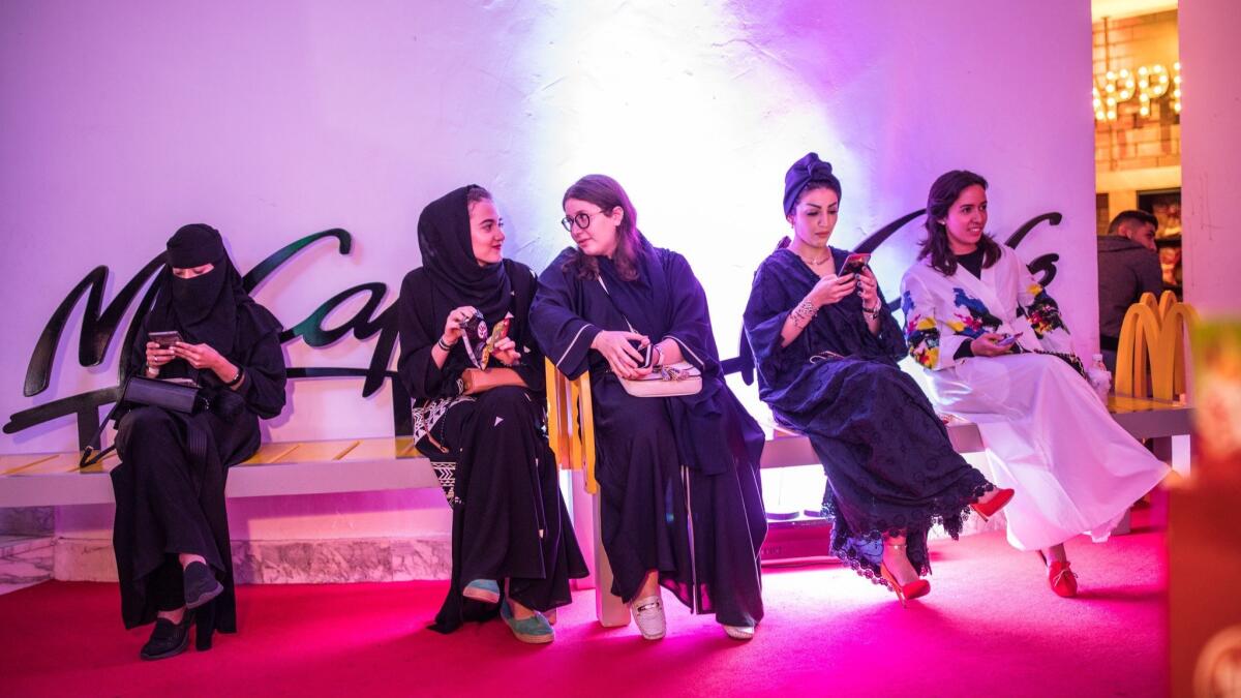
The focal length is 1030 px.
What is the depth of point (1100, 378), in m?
4.004
